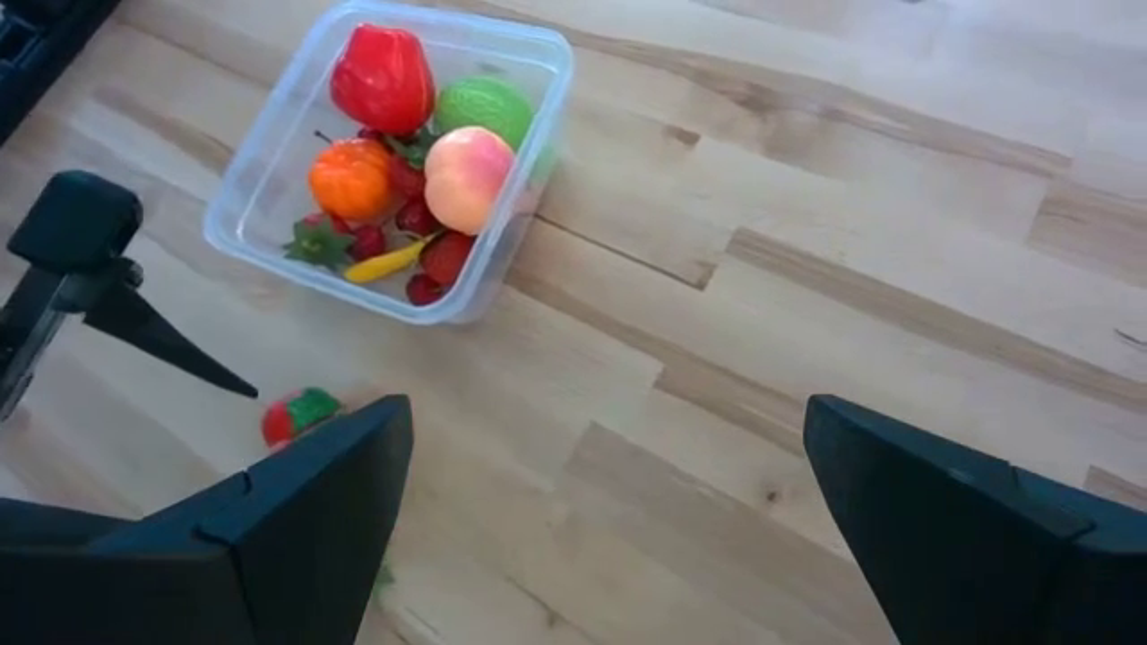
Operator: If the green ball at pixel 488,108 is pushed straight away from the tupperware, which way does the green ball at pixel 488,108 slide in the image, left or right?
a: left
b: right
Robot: b
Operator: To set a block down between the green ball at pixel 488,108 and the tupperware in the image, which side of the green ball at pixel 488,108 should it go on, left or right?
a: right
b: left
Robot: b
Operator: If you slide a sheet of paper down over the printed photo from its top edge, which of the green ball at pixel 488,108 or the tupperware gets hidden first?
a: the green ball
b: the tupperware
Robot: a
